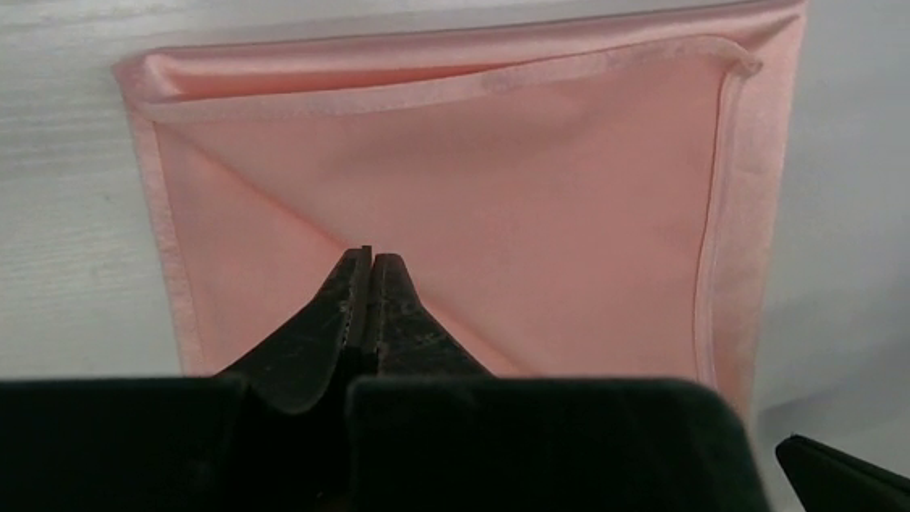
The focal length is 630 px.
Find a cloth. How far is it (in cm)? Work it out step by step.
Location: (568, 180)
Endpoints: (160, 254), (775, 202)
Apparent size = sqrt((775 - 160)**2 + (254 - 202)**2) = 617 px
Actual size ~ 25.1 cm
Distance = focal length * actual size / apparent size = 630 * 25.1 / 617 = 25.6 cm
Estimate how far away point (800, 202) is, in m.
0.279
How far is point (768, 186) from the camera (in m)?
0.267
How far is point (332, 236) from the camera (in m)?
0.230
